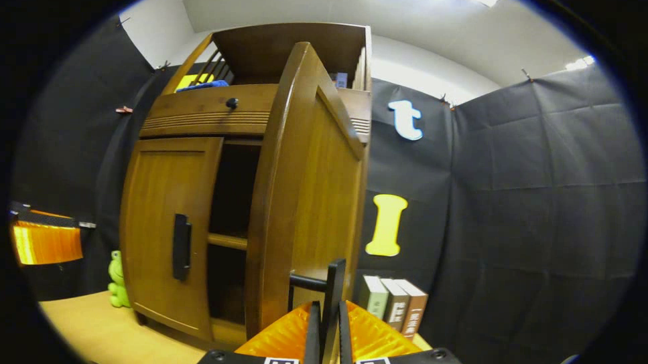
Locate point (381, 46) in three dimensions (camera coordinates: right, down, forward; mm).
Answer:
(506, -1430, 1559)

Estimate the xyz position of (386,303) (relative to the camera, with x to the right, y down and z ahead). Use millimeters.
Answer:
(150, 325, 422)

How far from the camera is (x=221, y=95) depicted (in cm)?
42.0

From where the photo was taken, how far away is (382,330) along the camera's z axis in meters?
0.082

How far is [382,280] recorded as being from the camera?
1.720 feet

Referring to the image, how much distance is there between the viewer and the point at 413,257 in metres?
0.947

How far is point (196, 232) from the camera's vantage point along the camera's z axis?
355mm

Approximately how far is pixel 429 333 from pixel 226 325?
1027 mm

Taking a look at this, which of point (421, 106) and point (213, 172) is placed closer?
point (213, 172)

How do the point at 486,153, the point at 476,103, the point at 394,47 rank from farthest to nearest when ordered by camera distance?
the point at 394,47 → the point at 476,103 → the point at 486,153

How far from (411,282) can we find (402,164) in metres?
0.681

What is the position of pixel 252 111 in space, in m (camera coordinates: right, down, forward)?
(-0.145, -0.168, 0.408)

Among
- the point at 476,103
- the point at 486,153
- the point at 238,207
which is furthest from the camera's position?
the point at 476,103

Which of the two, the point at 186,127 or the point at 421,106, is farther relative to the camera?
the point at 421,106

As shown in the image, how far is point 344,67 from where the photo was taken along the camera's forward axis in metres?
0.788

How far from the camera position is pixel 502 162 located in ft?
2.412

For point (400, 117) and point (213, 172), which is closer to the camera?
point (213, 172)

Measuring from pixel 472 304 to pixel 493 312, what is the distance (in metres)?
0.130

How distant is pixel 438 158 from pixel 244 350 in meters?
1.210

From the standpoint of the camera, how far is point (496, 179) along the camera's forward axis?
0.752 metres

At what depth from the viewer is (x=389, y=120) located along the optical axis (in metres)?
1.064

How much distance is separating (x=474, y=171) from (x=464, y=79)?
4.951 feet

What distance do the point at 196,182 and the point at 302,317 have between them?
0.373 metres
